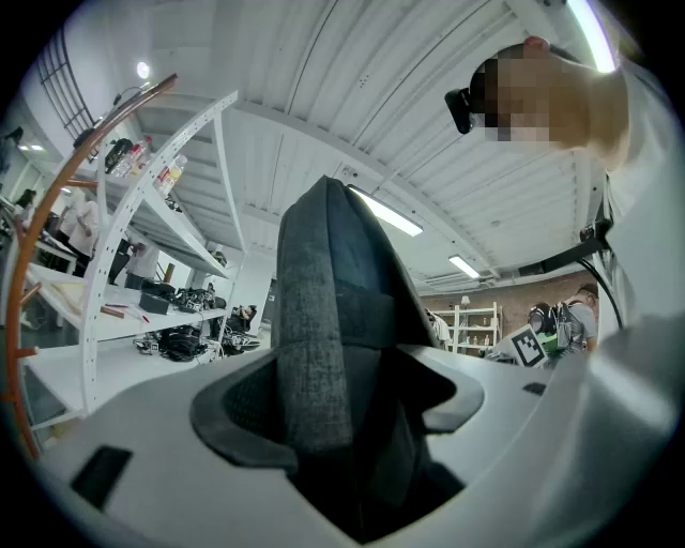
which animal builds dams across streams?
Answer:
Beavers build dams across streams using branches and mud.
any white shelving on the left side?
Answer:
Yes, a white metal rack
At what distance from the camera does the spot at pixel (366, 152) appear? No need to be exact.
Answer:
146 cm
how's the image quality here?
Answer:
It's bright and fairly clear, with strong fisheye distortion and dark corners.
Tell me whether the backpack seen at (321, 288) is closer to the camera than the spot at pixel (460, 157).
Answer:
yep
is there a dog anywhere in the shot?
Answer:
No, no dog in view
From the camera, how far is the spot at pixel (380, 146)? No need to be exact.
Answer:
136 cm
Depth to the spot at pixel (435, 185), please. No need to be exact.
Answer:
166 cm
